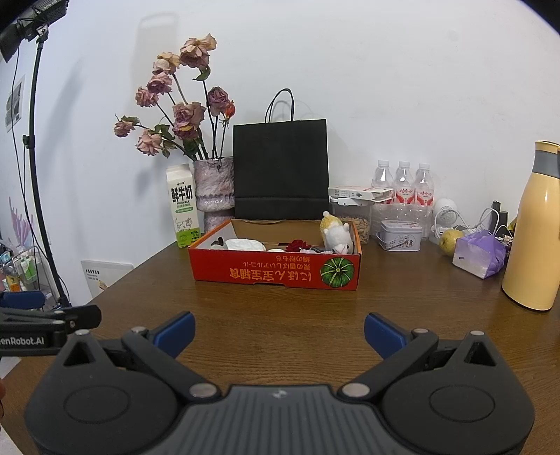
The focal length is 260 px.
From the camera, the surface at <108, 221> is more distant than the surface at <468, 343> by 88 centimeters.
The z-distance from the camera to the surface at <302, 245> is 57 centimeters.
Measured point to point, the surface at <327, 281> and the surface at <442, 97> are 65 centimeters apart.
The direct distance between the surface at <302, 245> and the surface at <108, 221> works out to 89 centimeters.
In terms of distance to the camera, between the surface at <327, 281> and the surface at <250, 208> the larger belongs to the surface at <250, 208>.
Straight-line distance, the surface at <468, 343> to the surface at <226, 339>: 32 centimeters.
